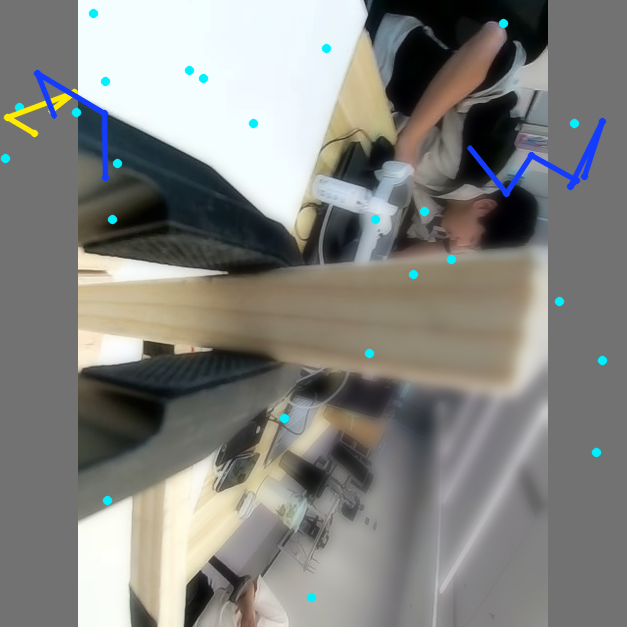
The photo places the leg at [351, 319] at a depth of 6 centimetres.
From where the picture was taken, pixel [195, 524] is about 63 centimetres away.
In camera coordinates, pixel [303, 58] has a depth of 34 centimetres.
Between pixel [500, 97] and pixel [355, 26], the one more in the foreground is pixel [355, 26].
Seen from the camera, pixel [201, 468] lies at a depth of 54 centimetres.
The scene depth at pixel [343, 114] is 48 centimetres.
